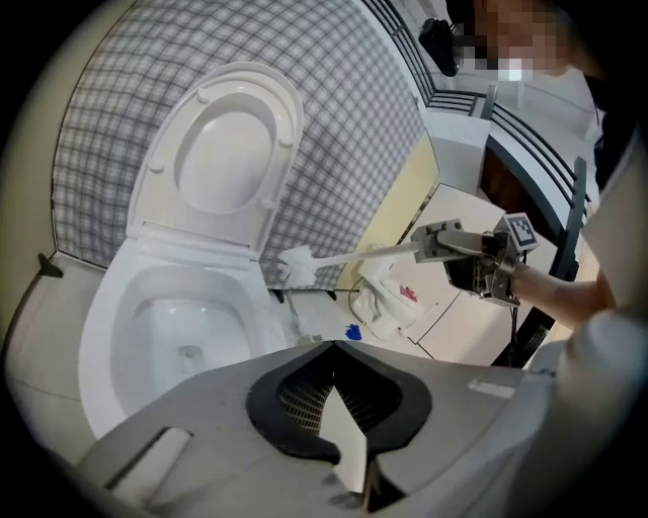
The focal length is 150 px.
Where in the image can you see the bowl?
(110, 333)

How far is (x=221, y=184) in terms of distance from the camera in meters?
0.352

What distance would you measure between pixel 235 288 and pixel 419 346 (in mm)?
1787

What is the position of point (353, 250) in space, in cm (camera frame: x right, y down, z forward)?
(23.1, -8.6, 127.6)

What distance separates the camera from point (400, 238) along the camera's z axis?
1.669 m

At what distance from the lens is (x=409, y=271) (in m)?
1.626

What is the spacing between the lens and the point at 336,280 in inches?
53.79

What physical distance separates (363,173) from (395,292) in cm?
88.6

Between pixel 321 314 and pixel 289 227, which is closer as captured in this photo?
pixel 289 227

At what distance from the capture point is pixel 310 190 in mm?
755

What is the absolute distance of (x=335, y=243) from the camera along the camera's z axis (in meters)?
1.102

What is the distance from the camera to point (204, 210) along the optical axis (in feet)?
1.011

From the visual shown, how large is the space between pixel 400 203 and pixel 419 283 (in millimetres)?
889

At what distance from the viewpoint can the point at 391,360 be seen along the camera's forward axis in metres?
0.069

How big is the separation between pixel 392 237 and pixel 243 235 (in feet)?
4.826

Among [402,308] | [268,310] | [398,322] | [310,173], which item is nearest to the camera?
[268,310]

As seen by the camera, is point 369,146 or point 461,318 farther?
point 461,318

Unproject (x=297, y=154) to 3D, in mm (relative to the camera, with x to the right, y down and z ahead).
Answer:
(-134, -485, 607)
